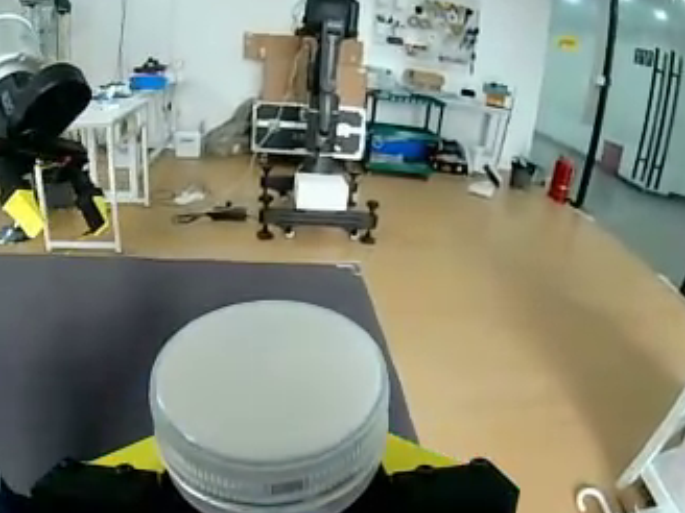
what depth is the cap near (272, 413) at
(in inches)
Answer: Estimated at 2.6 in.
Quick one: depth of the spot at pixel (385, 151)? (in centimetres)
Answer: Estimated at 392.5 cm.
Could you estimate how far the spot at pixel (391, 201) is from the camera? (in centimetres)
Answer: Approximately 326.4 cm.
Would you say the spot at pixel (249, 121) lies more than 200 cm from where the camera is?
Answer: Yes
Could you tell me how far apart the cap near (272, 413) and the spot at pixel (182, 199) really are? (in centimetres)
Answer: Close to 299.2 cm.
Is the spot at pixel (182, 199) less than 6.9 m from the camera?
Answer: Yes
